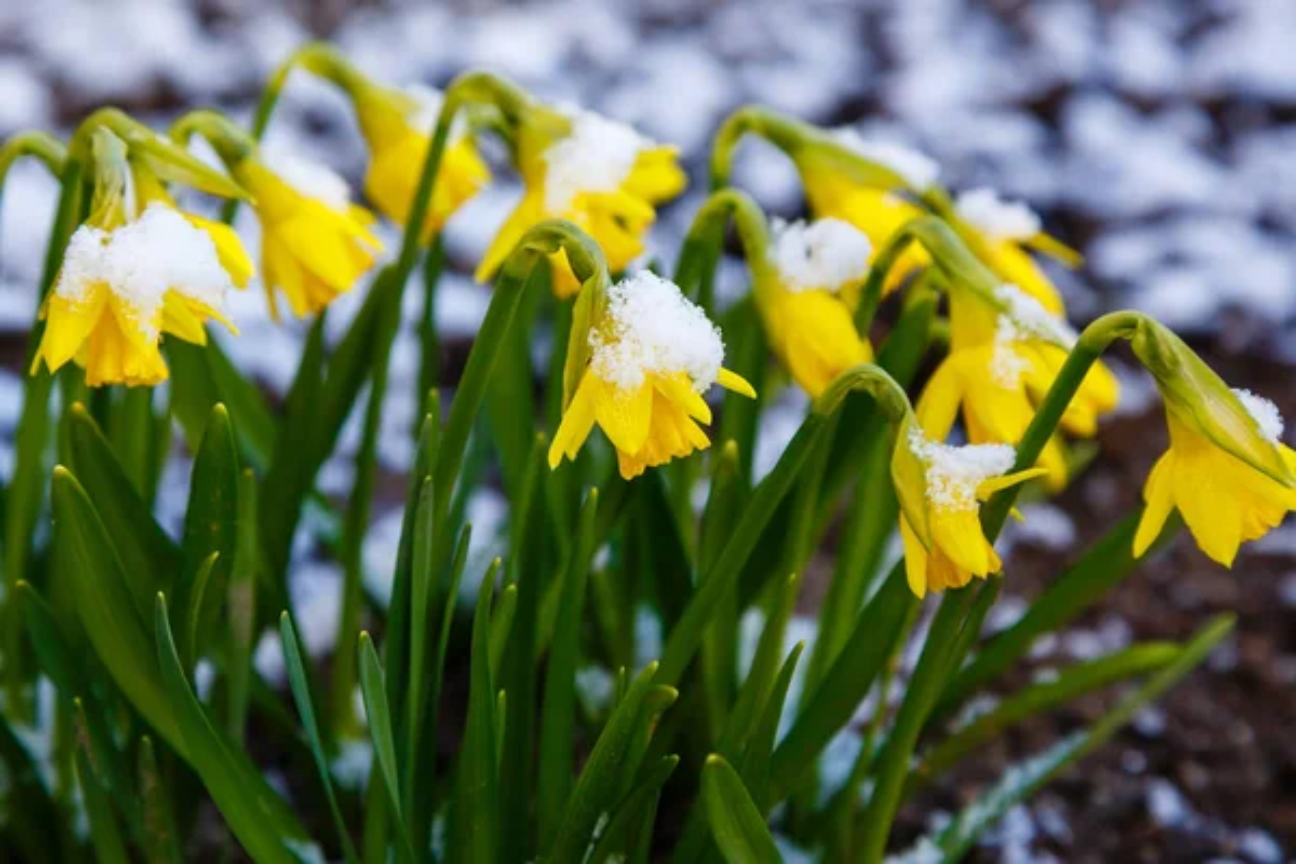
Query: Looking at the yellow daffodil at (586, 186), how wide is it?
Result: Around 6.0 cm across.
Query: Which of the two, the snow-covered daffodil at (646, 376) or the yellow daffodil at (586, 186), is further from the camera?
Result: Farther: the yellow daffodil
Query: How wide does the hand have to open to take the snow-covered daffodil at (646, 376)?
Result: Probably around 4.2 cm.
